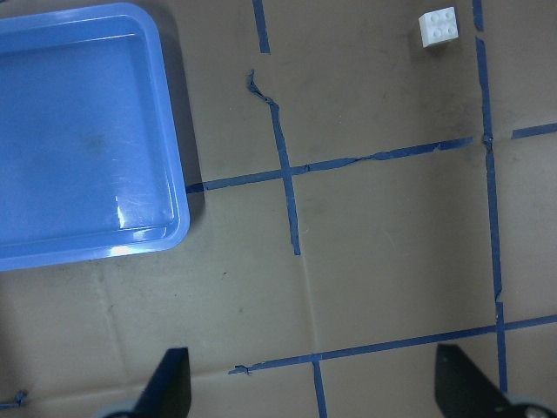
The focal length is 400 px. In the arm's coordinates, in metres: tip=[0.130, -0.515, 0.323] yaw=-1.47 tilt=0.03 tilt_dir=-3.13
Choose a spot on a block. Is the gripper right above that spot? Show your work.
Block: pixel (438, 23)
Going straight down, the gripper lands at: (292, 224)
Error right in the image: about 0.157 m
Error up in the image: about 0.217 m
Image right, in the arm's axes = (cos(yaw), sin(yaw)) = (cos(-1.47), sin(-1.47)) = (0.101, -0.995)
Image up, in the arm's axes = (-sin(yaw), cos(yaw)) = (0.995, 0.101)
Move = error right * image right + error up * image up = 0.157 * (0.101, -0.995) + 0.217 * (0.995, 0.101) = (0.232, -0.134) m
New position = tip + move = (0.130, -0.515) + (0.232, -0.134) = (0.362, -0.649) m
Length of the move = sqrt(0.232^2 + (-0.134)^2) = 0.268 m
Lined up (within 0.02 m)? 0.268 >= 0.02, so no
